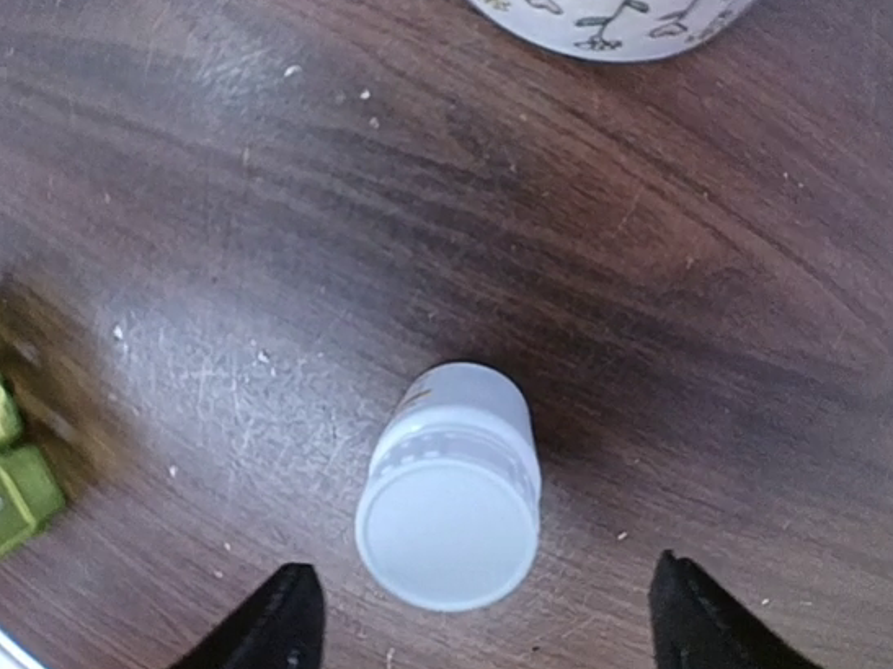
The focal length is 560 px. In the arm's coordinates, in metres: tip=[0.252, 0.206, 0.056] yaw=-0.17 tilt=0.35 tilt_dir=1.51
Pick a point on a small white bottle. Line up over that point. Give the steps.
Small white bottle: at (448, 508)
Spot straight below the gripper: (493, 493)
Error right in the image ≈ -0.005 m
Error up in the image ≈ 0.023 m (measured parallel to the ground, though from here the point appears below the landing spot)
Image right, in the arm's axes = (cos(yaw), sin(yaw)) = (cos(-0.17), sin(-0.17)) = (0.986, -0.169)
Image up, in the arm's axes = (-sin(yaw), cos(yaw)) = (0.169, 0.986)
Move = error right · image right + error up · image up = -0.005 · (0.986, -0.169) + 0.023 · (0.169, 0.986) = (-0.001, 0.024) m
Goal = tip + move = (0.252, 0.206) + (-0.001, 0.024) = (0.251, 0.230) m
Distance to move = √((-0.001)² + 0.024²) = 0.024 m
Lined up before moving (within 0.02 m)? 0.024 ≥ 0.02, so no
